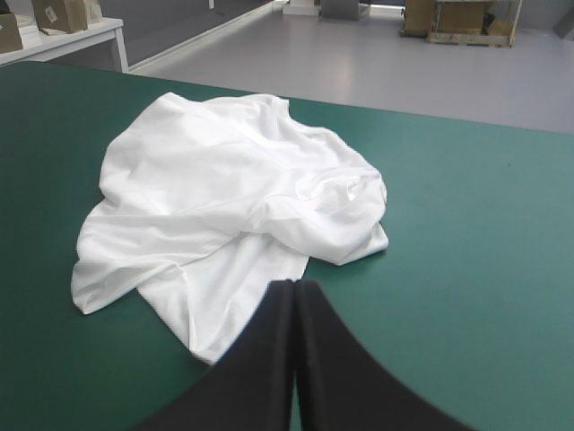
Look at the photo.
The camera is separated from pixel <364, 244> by 43.0 cm.
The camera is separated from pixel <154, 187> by 49.9 cm.
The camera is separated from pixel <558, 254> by 43.8 cm.
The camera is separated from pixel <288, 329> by 9.3 cm.
